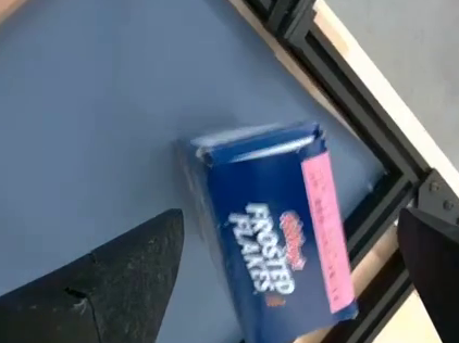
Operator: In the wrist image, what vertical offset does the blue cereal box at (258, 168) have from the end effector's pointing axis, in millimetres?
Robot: 17 millimeters up
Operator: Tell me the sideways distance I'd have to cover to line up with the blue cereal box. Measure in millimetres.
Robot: 13 millimeters to the left
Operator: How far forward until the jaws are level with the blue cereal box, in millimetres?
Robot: 6 millimeters
